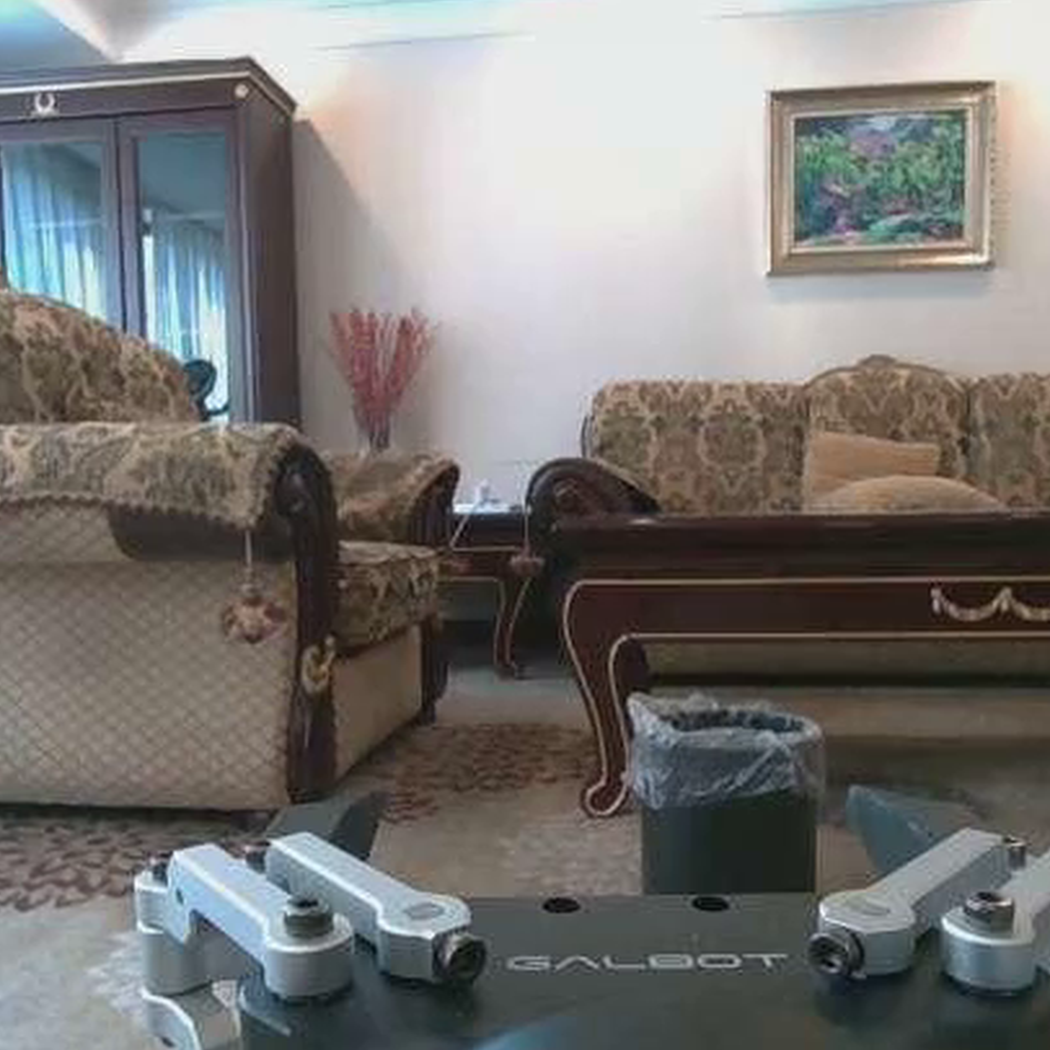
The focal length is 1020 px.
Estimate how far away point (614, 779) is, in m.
1.768
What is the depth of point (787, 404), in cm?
353.9
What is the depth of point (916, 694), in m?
2.816
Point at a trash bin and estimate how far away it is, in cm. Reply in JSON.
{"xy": [725, 774], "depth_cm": 117.2}
